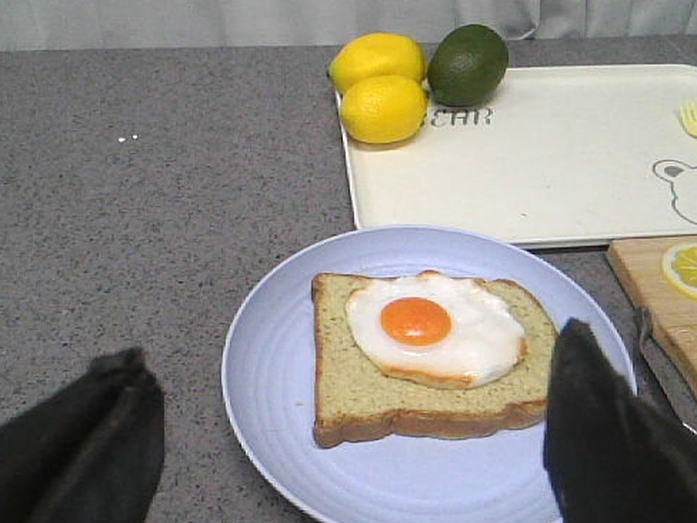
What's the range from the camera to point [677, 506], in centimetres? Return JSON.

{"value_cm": 7.7}

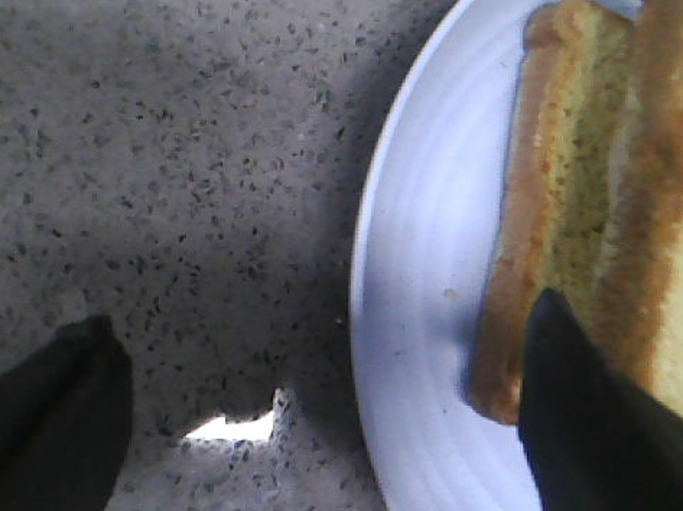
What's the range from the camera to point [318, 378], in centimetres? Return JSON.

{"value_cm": 19.8}

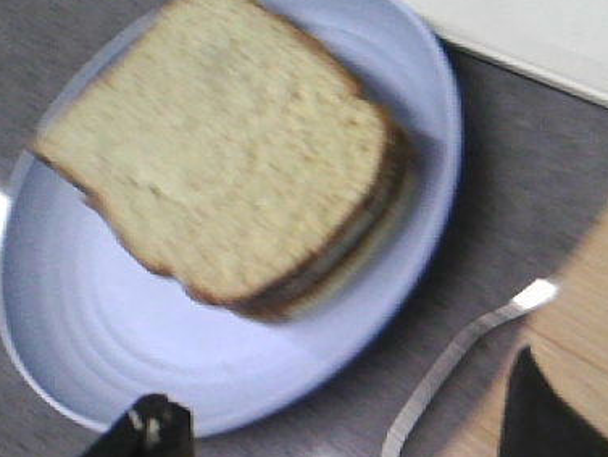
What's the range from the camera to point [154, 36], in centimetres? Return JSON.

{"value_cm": 34.7}

